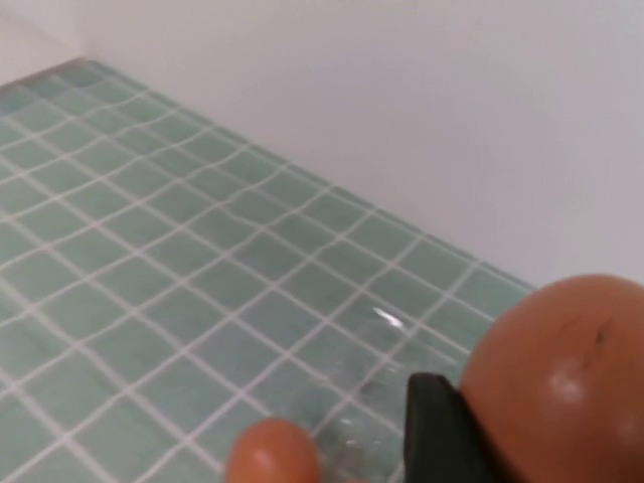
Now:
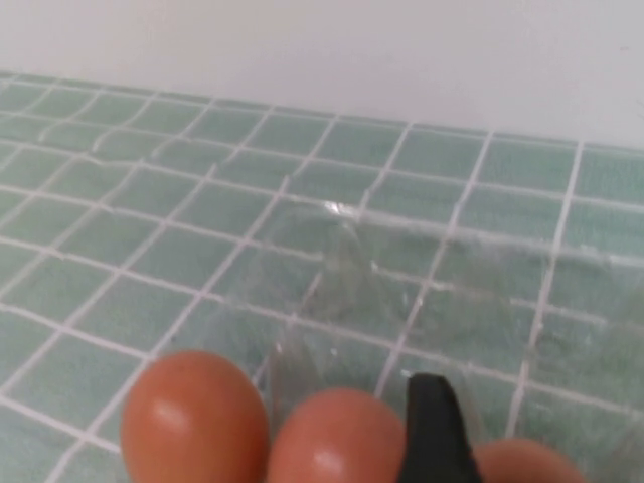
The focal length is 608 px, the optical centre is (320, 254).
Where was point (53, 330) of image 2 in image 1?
[176, 350]
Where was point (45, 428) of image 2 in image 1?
[161, 424]
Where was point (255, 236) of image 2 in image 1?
[336, 320]
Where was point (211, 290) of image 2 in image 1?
[295, 354]
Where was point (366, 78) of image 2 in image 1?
[457, 216]
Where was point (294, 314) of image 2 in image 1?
[351, 394]
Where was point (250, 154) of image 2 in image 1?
[348, 245]
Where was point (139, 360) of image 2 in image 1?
[233, 393]
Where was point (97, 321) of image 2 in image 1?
[208, 352]
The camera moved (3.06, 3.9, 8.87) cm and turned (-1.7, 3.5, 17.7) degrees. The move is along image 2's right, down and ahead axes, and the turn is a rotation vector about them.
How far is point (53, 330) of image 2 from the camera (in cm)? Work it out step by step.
In image 1: (176, 350)
Lens distortion: small
Without the rotation = (176, 350) rotated by (1.7, -3.5, -17.7) degrees = (171, 378)
Shift in x = 171 - 53 = 118 px
Pixels from centre = 171 - 320 = -149 px
Depth = (focal length * move right - pixels from centre * move ahead) / shift = (608 * 3.06 - (-149) * 8.87) / 118 = (1860.48 - (-1321.63)) / 118 = 3182.11 / 118 = 27.0 cm
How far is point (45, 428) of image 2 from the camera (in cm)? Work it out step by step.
In image 1: (161, 424)
Lens distortion: small
Without the rotation = (161, 424) rotated by (1.7, -3.5, -17.7) degrees = (180, 453)
Shift in x = 180 - 45 = 135 px
Pixels from centre = 180 - 320 = -140 px
Depth = (focal length * move right - pixels from centre * move ahead) / shift = (608 * 3.06 - (-140) * 8.87) / 135 = (1860.48 - (-1241.8)) / 135 = 3102.28 / 135 = 23.0 cm
